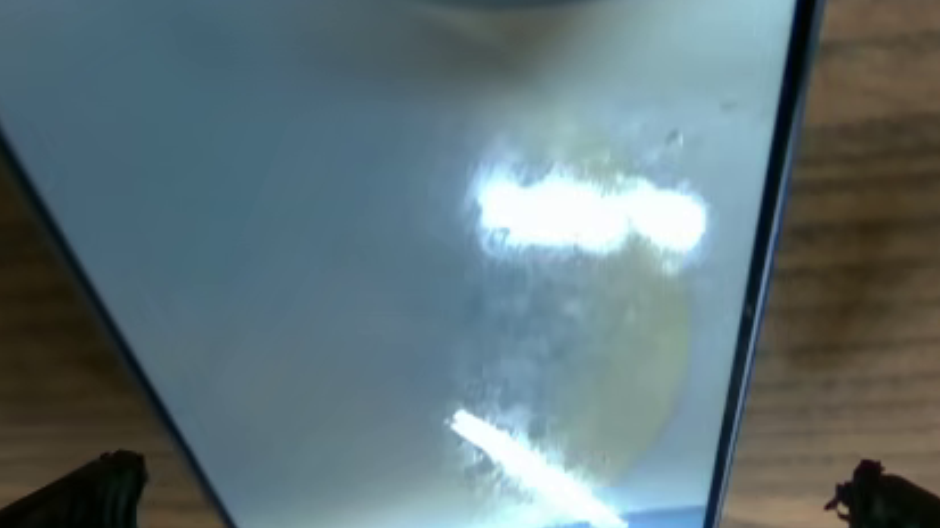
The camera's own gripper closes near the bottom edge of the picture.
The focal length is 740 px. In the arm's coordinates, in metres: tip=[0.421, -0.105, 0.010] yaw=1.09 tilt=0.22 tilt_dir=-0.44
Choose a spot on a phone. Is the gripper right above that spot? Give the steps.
Phone: pixel (381, 73)
Where the gripper would land: (495, 467)
Offset right in the picture ≈ -0.010 m
Offset up in the picture ≈ 0.058 m
Picture right, in the arm's axes = (cos(yaw), sin(yaw)) = (cos(1.09), sin(1.09)) = (0.462, 0.887)
Picture up, in the arm's axes = (-sin(yaw), cos(yaw)) = (-0.887, 0.462)
Move = offset right * picture right + offset up * picture up = -0.010 * (0.462, 0.887) + 0.058 * (-0.887, 0.462) = (-0.056, 0.018) m
Target = tip + move = (0.421, -0.105) + (-0.056, 0.018) = (0.365, -0.087) m
Distance to move = sqrt((-0.056)^2 + 0.018^2) = 0.059 m
Lined up (within 0.02 m)? 0.059 >= 0.02, so no
